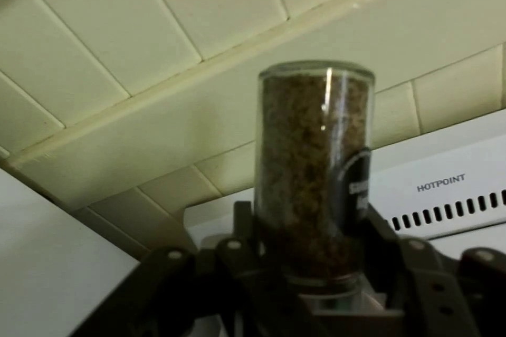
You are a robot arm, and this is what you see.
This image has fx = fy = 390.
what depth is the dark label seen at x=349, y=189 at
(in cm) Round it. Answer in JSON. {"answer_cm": 13}
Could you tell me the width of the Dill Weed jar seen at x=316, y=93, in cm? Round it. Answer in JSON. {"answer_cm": 4}
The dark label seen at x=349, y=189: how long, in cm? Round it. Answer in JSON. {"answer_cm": 3}
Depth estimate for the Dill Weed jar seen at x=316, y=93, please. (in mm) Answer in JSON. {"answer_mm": 128}
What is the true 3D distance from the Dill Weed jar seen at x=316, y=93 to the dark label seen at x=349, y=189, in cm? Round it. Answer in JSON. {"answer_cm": 3}
